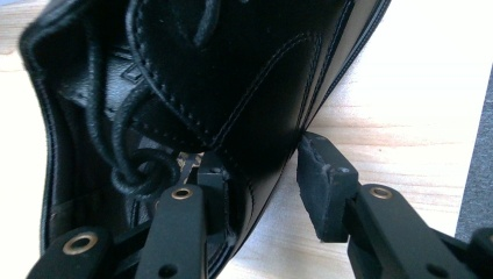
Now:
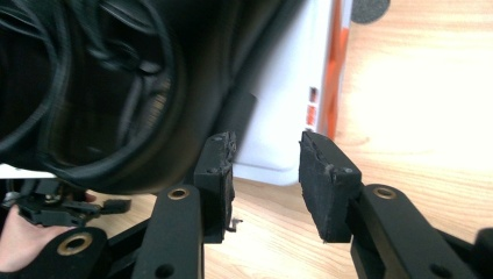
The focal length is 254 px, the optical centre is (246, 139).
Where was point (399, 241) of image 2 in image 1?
on the gripper
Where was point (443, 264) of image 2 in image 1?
on the gripper
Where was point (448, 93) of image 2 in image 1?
out of view
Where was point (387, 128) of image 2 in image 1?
out of view
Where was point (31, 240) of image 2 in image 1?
out of view
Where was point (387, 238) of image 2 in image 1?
on the gripper
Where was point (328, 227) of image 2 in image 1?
on the gripper
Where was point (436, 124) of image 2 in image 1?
out of view
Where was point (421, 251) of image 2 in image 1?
on the gripper
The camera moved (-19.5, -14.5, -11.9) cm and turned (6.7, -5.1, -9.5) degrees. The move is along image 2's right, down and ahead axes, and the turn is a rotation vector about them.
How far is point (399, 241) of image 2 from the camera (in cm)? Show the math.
Same point in image 1: it moves with the camera, so can't triangulate
Estimated depth ≈ 5.3 cm
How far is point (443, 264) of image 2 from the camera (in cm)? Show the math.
Same point in image 1: it moves with the camera, so can't triangulate
Estimated depth ≈ 4.8 cm
